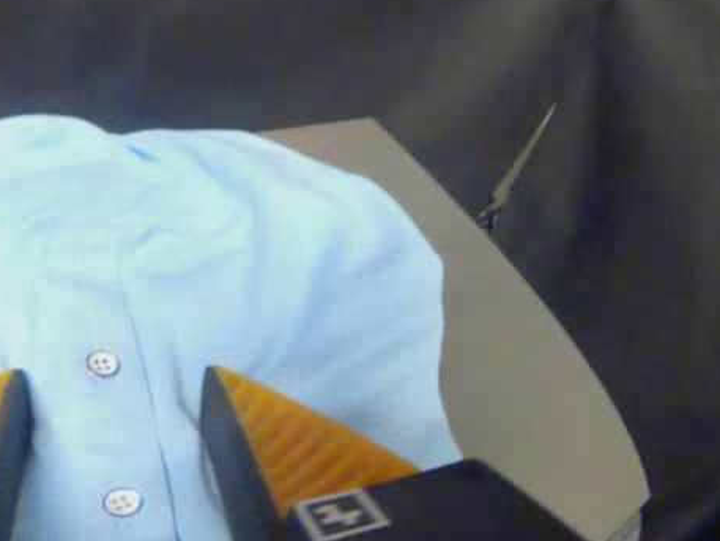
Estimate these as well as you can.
[request] Hey, which is nearer the camera, point (454, 100) or the light blue buttoned shirt @ (79, 279)?
A) point (454, 100)
B) the light blue buttoned shirt @ (79, 279)
[reply] B
[request] Report the depth value at the grey tabletop @ (520, 374).
A) 141.5 cm
B) 37.7 cm
C) 19.5 cm
D) 73.1 cm
[reply] C
[request] Give me the range from the camera to point (65, 294).
A) 9.5 cm
B) 13.8 cm
[reply] B
[request] Can you estimate how far the light blue buttoned shirt @ (79, 279) is from the grey tabletop @ (520, 374)?
A) 16.6 cm
B) 11.1 cm
[reply] A
[request] is point (394, 49) more distant from the lens than point (506, 347)
A) No
B) Yes
[reply] B
